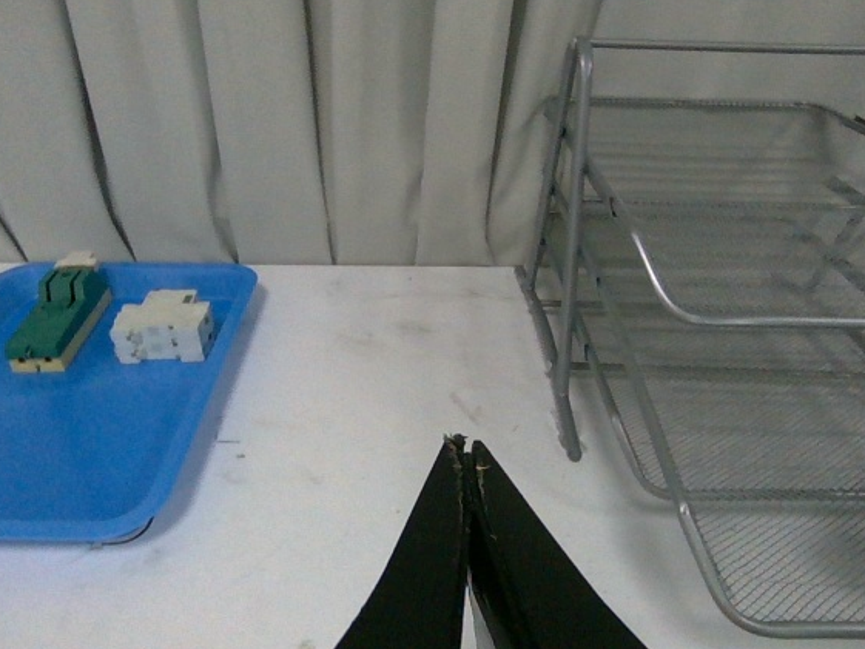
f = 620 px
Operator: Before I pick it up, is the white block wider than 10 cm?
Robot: No
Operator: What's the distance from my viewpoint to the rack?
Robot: Approximately 32.7 cm
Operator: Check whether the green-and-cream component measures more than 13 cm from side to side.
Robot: No
